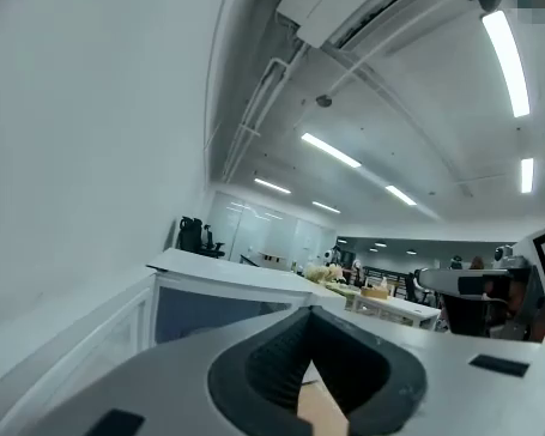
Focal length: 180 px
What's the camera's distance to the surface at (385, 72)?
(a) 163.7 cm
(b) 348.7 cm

(a)

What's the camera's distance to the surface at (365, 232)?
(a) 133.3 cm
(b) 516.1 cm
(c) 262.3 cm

(b)

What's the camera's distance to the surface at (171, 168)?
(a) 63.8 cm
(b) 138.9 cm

(b)

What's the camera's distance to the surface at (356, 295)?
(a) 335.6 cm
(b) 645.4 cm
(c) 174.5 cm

(c)

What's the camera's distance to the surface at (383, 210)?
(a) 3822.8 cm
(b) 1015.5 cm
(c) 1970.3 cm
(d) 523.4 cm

(d)

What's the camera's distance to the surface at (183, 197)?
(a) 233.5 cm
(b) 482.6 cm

(a)

